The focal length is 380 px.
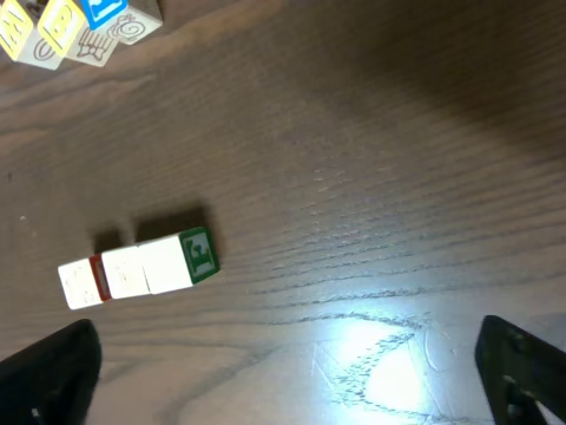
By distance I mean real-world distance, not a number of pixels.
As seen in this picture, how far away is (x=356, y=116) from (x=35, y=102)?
0.774 feet

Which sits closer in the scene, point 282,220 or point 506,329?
point 506,329

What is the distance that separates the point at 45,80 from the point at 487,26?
0.28 meters

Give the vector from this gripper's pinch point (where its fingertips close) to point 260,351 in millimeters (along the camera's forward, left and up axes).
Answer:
(137, 13, -49)

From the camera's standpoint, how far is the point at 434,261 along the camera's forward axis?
18.8cm

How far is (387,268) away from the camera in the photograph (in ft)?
0.65

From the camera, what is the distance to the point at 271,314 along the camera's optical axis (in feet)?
0.74

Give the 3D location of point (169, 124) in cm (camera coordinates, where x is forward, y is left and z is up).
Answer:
(23.6, 7.0, 5.4)

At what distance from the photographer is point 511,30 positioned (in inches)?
6.47

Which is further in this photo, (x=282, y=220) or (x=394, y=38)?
(x=282, y=220)

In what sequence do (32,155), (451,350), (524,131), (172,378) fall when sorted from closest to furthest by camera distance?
(524,131) → (451,350) → (172,378) → (32,155)

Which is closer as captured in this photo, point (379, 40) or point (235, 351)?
point (379, 40)

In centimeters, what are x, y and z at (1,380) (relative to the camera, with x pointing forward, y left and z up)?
(6.5, 4.8, -2.9)

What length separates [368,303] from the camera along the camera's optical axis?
20.3 cm

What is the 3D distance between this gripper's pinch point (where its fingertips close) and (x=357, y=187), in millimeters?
120

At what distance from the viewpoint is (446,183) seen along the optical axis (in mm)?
182

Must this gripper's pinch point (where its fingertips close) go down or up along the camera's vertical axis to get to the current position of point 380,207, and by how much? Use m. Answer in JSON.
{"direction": "up", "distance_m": 0.037}

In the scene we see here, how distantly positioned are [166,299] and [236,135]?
0.390 ft

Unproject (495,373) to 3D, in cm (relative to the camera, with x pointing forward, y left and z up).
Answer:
(8.8, -4.9, -3.7)

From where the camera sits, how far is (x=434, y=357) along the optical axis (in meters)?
0.19

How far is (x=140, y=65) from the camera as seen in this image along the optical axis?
0.24 metres

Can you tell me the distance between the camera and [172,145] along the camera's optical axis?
9.32 inches

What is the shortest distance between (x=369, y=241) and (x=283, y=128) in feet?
0.25

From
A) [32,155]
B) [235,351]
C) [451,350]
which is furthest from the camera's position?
[32,155]

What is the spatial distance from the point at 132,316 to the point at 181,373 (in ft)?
0.17

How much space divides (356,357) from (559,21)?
182 mm

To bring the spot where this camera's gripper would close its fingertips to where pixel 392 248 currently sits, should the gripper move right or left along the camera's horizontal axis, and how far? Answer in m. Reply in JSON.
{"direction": "right", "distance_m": 0.056}
